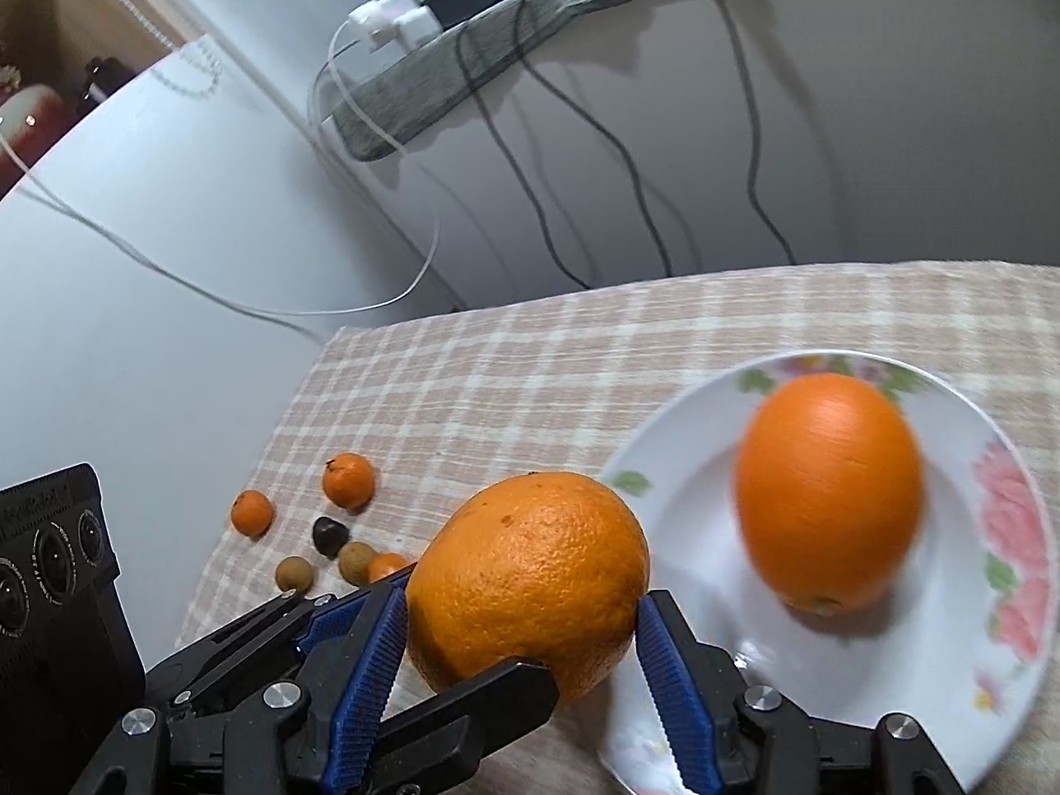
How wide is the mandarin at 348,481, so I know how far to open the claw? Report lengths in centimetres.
3.8
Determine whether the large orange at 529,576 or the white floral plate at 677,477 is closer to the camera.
large orange
